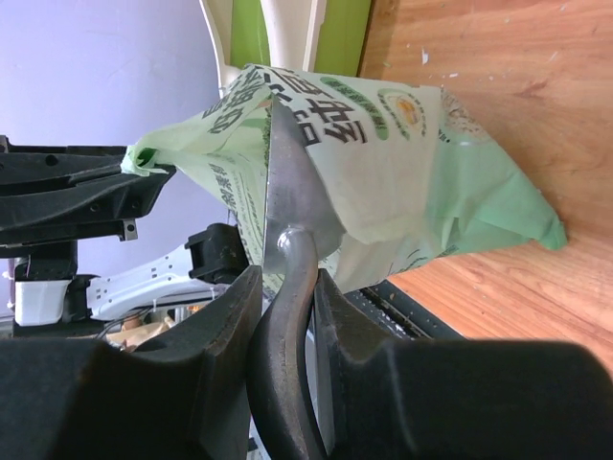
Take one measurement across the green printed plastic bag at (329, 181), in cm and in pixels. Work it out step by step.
Physical span ≈ 25.3 cm
Edge pixels: (125, 156), (551, 209)
Apparent span = √((551 - 125)² + (209 - 156)²) = 429 px
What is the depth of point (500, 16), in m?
0.280
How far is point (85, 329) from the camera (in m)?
0.576
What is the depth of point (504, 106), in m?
0.281
